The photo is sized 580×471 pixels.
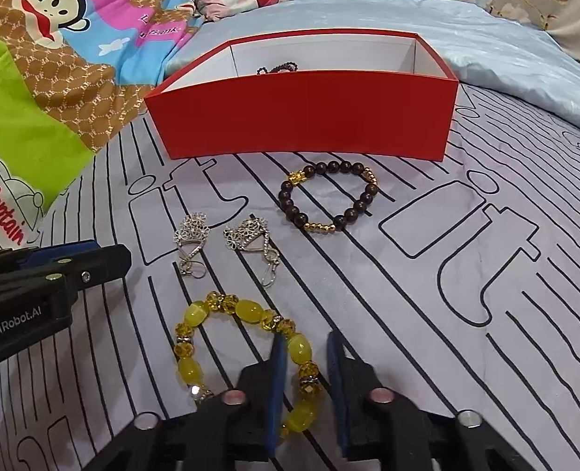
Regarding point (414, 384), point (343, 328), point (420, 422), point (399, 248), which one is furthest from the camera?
point (399, 248)

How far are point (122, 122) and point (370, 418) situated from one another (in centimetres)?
50.0

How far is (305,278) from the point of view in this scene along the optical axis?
146 millimetres

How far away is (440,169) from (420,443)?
18.0 cm

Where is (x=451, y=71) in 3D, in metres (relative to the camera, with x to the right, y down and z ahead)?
(0.106, -0.117, 0.153)

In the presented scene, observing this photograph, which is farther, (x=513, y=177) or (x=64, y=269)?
(x=513, y=177)

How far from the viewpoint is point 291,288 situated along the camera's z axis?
5.65 inches

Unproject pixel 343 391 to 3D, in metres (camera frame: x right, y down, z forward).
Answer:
(0.016, 0.046, 0.076)

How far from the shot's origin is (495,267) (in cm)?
12.9

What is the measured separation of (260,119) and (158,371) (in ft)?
0.57

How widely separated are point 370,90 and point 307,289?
127 mm

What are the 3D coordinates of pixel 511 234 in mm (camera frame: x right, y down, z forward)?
(134, -5, 140)

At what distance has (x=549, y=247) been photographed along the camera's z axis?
12.8 cm

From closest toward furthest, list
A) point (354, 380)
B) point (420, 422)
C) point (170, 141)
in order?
point (420, 422) < point (354, 380) < point (170, 141)

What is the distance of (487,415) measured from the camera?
0.279 ft

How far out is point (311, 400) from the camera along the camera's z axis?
0.10 meters

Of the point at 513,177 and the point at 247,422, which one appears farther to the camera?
the point at 513,177

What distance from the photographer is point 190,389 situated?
115 millimetres

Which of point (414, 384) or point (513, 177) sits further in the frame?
point (513, 177)

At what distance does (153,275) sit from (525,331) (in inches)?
8.27

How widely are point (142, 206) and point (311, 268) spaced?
0.473ft

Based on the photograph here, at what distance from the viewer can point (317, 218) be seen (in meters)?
0.17

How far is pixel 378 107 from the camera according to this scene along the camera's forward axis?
169 millimetres
